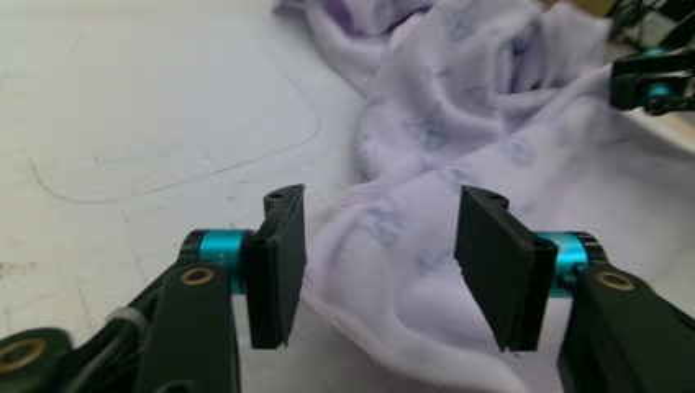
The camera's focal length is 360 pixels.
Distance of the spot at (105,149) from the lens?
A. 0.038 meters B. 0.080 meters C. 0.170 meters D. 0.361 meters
C
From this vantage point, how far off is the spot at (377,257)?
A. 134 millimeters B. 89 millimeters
A
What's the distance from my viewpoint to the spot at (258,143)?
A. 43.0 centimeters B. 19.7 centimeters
B
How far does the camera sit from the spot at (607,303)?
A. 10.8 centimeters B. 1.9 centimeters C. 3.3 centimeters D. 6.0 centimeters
D
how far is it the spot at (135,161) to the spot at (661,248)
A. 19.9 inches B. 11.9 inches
B
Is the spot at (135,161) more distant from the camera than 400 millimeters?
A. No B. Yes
A
